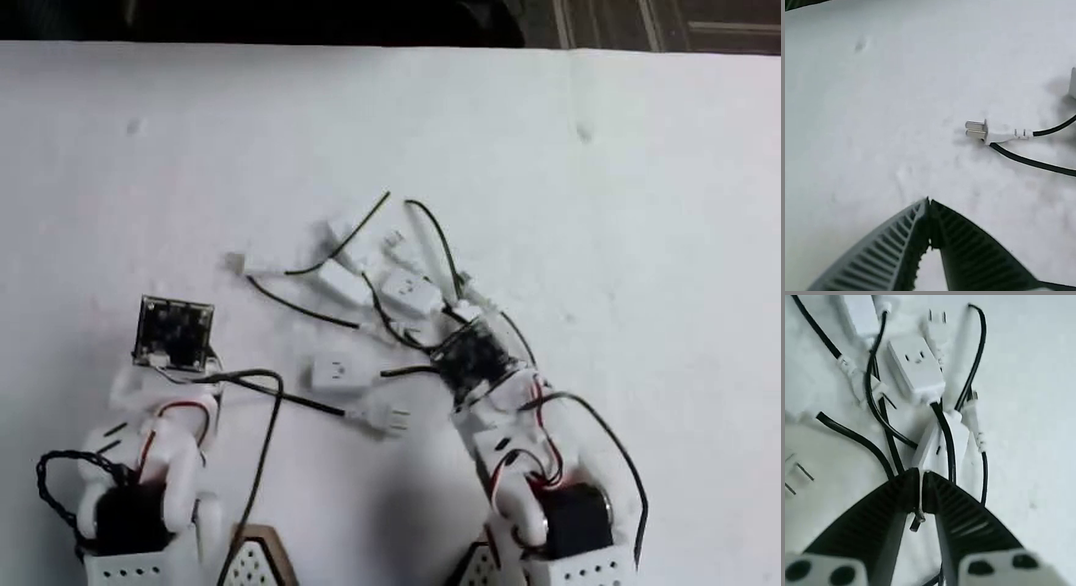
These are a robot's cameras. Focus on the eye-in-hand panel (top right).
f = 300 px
From where the camera sits, does the point at (x=990, y=141) lie nearer than the table located at (x=834, y=122)? Answer yes or no.

yes

Estimate the distance that separates the table located at (x=834, y=122) and the point at (x=888, y=133).

5.2 cm

Estimate the distance from the camera to the point at (x=949, y=204).

20.6 cm

Find the difference in distance from the camera, the point at (x=880, y=106) versus the point at (x=964, y=202).

5.8 cm

So how far away from us is the point at (x=888, y=133) in this picture?

24.7 cm

